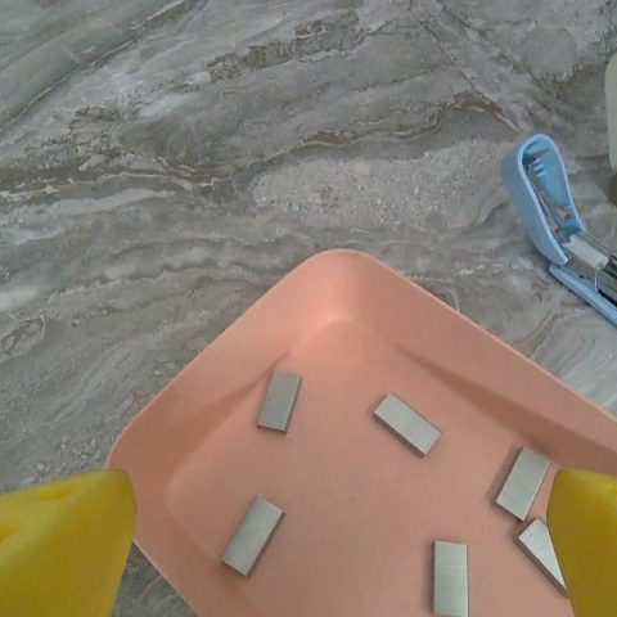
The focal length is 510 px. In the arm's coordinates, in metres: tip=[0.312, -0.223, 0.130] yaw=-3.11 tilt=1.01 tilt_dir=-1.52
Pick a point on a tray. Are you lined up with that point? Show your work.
Tray: pixel (238, 373)
Where the gripper would land, going straight down: (348, 563)
Gap right in the image ~ -0.044 m
Gap up in the image ~ 0.068 m
Image right, in the arm's axes = (cos(yaw), sin(yaw)) = (cos(-3.11), sin(-3.11)) = (-1.000, -0.032)
Image up, in the arm's axes = (-sin(yaw), cos(yaw)) = (0.032, -1.000)
Move = gap right * image right + gap up * image up = -0.044 * (-1.000, -0.032) + 0.068 * (0.032, -1.000) = (0.046, -0.067) m
Goal = tip + move = (0.312, -0.223) + (0.046, -0.067) = (0.358, -0.290) m
Distance to move = sqrt(0.046**2 + (-0.067)**2) = 0.081 m
Lined up (within 0.02 m)? 0.081 >= 0.02, so no
